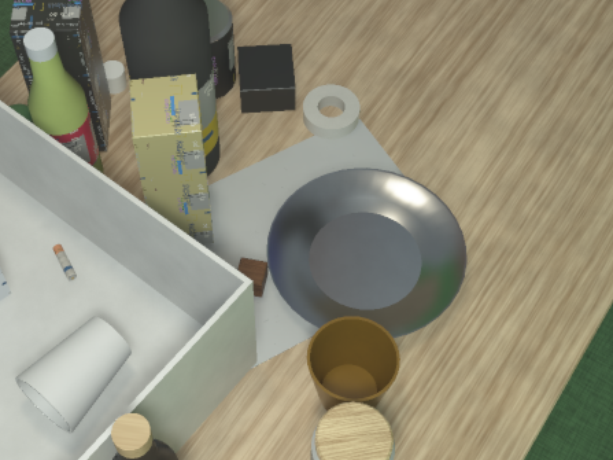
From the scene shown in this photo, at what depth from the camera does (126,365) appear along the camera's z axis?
1080 millimetres

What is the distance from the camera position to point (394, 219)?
1177 mm

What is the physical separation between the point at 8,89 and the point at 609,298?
73.7cm

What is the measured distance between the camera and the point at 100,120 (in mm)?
1179

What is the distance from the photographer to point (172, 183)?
1.053 metres

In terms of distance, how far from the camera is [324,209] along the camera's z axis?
1.176m

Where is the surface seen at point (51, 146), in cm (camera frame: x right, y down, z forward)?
(-25.0, -8.2, 102.6)

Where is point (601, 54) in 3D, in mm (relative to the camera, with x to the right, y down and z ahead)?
(361, -216, 1313)

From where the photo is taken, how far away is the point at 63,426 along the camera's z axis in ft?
3.398

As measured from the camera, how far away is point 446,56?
51.49 inches

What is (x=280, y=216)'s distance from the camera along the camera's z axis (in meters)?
1.154

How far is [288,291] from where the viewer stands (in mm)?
1108

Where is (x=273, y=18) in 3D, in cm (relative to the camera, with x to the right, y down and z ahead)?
(-4.2, -26.9, 133.8)
